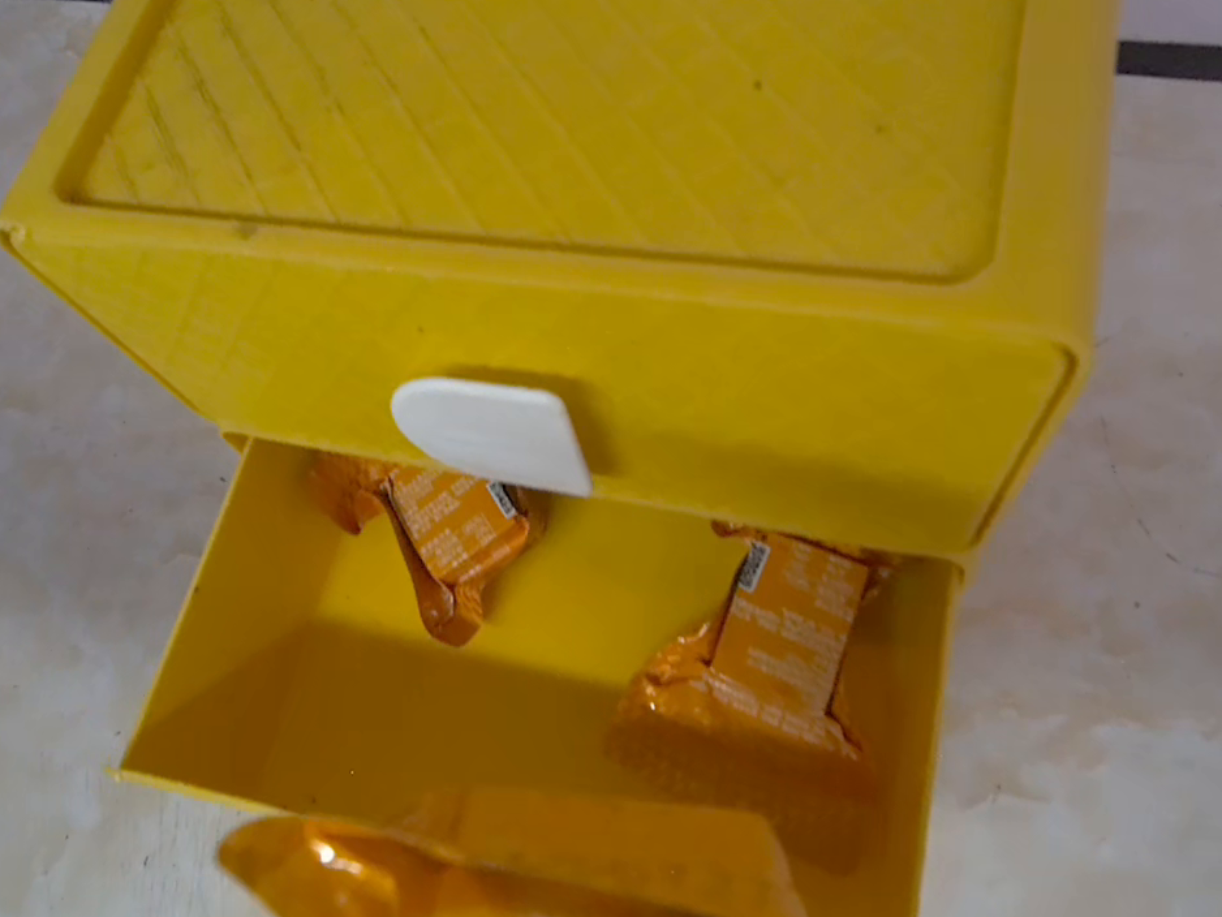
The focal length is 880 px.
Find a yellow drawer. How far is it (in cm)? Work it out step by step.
Position in the image: (615, 110)
Edge pixels: (57, 112), (1103, 190)
Apparent size = √((1103 − 57)² + (190 − 112)²) = 1049 px
Actual size ≈ 18.5 cm
Depth = focal length × actual size / apparent size = 880 × 18.5 / 1049 = 15.5 cm
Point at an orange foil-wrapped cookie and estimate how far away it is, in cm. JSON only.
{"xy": [468, 521], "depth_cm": 26.4}
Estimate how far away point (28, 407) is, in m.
0.456
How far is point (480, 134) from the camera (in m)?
0.153
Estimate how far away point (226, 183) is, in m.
0.161
